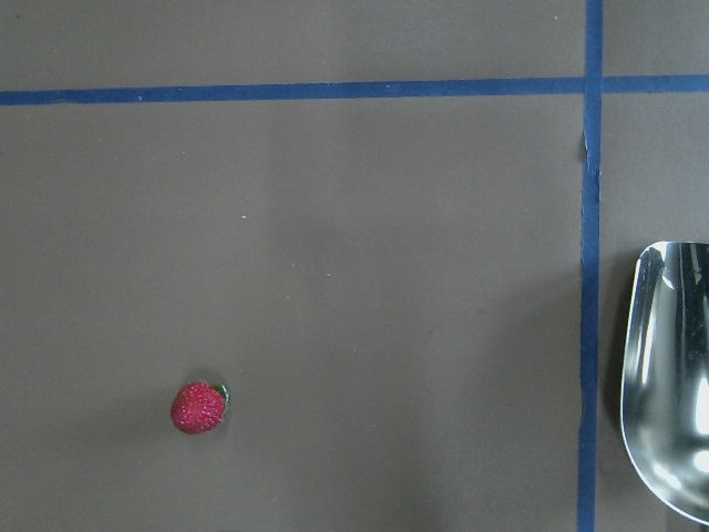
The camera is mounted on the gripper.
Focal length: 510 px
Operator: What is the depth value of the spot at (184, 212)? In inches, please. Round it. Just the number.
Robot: 13
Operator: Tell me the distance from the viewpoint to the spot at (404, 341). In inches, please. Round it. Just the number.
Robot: 13
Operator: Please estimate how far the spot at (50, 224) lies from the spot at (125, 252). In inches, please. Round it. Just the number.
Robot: 2
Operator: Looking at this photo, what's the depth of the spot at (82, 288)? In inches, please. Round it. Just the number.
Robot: 13
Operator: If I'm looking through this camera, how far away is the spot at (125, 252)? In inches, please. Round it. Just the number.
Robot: 13
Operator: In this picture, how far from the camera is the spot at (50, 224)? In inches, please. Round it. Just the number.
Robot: 14
